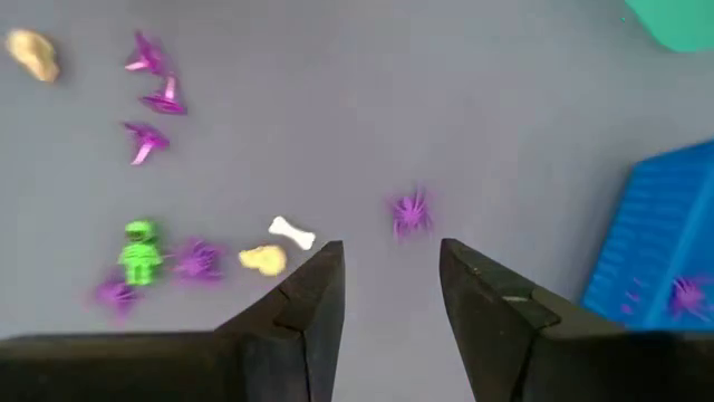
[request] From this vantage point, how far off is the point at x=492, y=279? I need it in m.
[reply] About 0.078 m.
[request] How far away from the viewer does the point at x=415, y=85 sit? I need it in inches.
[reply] About 7.8 in.
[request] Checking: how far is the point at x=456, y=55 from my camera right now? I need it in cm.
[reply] About 19.7 cm.
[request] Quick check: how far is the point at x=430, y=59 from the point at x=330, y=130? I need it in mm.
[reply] About 66 mm.
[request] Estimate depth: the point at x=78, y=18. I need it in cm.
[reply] About 19.1 cm.
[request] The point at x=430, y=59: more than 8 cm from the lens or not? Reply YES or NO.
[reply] YES.
